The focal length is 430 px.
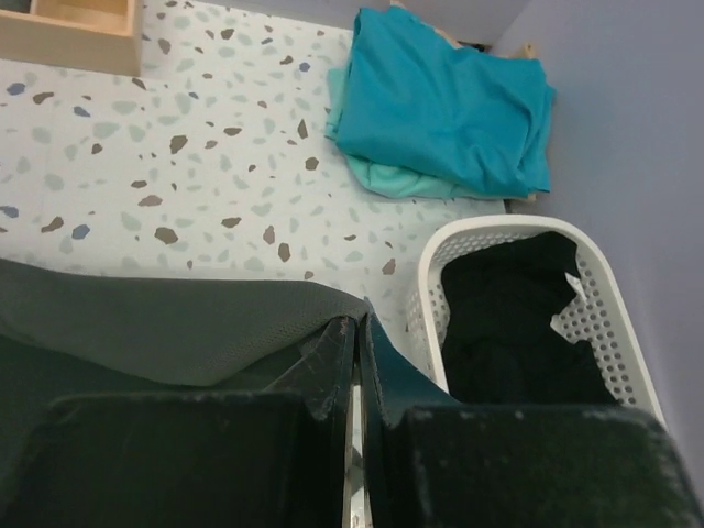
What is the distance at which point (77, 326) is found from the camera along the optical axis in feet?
1.003

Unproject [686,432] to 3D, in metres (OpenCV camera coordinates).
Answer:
(0.314, 0.156, 0.411)

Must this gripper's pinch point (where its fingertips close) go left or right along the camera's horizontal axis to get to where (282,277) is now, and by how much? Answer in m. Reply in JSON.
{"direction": "left", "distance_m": 0.077}

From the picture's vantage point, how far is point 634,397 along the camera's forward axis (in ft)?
1.449

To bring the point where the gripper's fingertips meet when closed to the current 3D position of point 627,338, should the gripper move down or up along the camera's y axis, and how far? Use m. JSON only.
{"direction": "down", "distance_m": 0.052}

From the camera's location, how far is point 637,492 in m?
0.029

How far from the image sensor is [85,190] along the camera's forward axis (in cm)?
39.6

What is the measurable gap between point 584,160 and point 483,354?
11.26 inches

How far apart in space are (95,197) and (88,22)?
0.199 meters

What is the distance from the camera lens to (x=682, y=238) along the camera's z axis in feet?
1.367

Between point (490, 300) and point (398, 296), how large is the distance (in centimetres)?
9.7

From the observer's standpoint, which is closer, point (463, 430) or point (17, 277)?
point (463, 430)

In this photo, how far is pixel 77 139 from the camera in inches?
16.10

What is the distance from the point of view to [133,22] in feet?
1.341

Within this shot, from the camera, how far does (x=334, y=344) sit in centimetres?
11.1

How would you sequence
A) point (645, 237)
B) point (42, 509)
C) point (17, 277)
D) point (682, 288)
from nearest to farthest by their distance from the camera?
point (42, 509) < point (17, 277) < point (682, 288) < point (645, 237)

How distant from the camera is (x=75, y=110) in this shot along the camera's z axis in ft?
1.366

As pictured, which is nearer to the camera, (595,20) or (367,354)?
(367,354)

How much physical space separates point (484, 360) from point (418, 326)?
2.74 inches

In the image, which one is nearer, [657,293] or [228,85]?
[657,293]

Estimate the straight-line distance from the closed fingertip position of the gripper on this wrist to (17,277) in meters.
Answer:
0.303

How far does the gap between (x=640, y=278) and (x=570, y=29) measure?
327 millimetres

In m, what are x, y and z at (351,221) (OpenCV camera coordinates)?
(-0.010, -0.054, 0.480)

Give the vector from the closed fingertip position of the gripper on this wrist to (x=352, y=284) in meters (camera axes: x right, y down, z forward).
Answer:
(-0.007, -0.004, 0.308)

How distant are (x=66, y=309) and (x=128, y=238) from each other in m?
0.105

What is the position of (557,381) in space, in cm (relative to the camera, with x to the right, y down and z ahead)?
(20.7, 11.7, 45.4)

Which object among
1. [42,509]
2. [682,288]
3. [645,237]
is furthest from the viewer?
[645,237]
